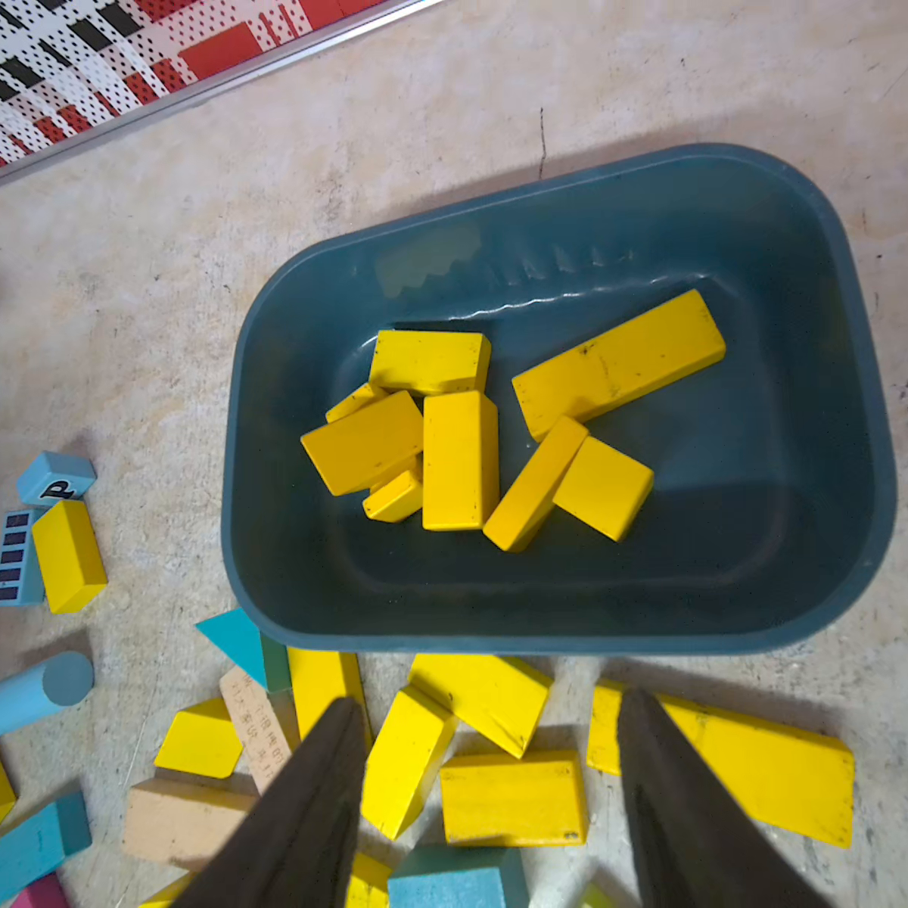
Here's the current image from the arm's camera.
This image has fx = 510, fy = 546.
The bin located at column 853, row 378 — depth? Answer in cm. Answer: 15.9 cm
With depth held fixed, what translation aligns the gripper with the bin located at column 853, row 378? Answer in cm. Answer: 11.4 cm to the right, 3.5 cm up
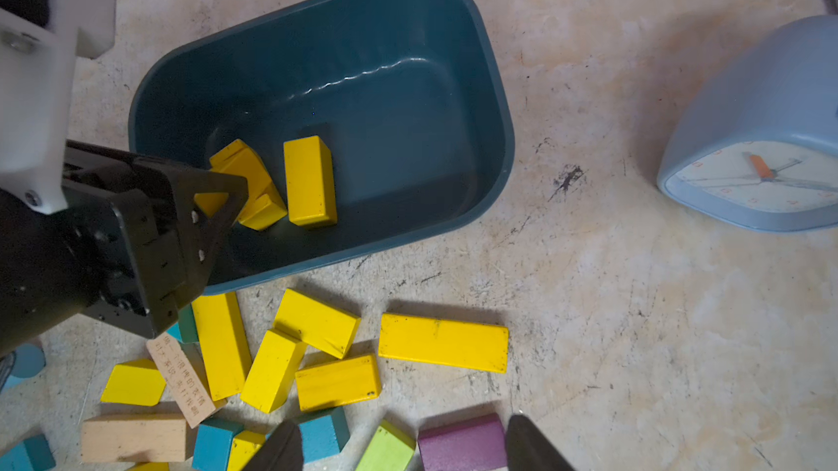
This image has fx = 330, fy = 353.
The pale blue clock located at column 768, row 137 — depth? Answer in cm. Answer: 16.2 cm
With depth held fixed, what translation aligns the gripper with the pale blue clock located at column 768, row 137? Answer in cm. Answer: 18.0 cm to the right, 6.5 cm up
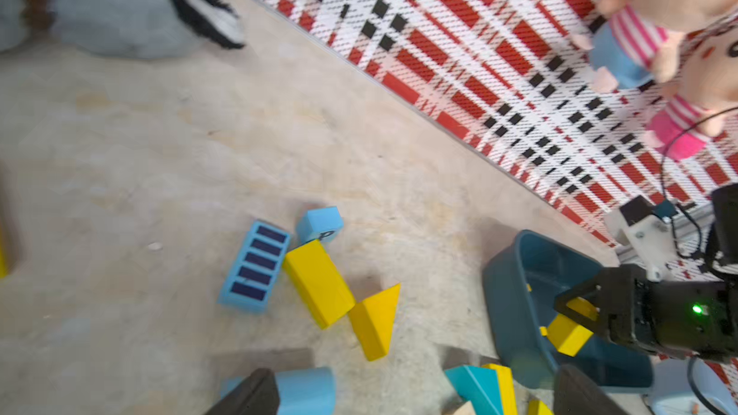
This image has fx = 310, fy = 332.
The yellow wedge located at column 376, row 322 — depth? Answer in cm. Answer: 23.3 cm
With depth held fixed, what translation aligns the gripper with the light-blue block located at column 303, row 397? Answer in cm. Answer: 6.5 cm to the left, 8.5 cm down
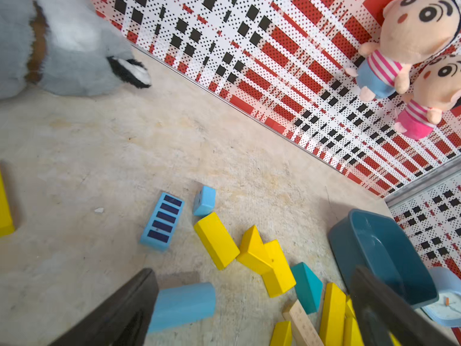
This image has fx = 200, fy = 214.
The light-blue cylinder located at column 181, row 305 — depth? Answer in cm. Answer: 18.0 cm
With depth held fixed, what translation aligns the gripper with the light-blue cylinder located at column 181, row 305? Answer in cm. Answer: 6.3 cm to the left, 9.9 cm down
